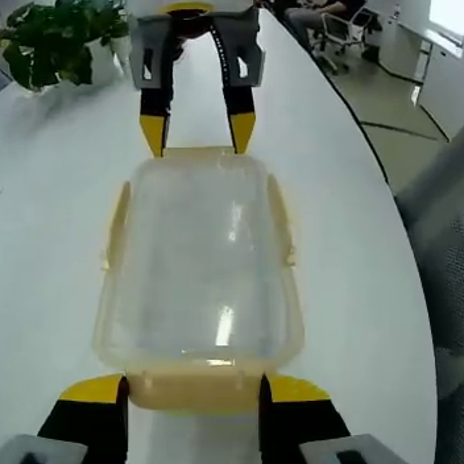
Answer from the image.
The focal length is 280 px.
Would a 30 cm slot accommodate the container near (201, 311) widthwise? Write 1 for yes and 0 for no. 1
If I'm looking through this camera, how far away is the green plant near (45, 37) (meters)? Approximately 0.381 m.
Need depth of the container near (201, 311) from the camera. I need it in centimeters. The depth is 17.8 cm.
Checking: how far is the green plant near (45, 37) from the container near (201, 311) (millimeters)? About 607 mm apart.
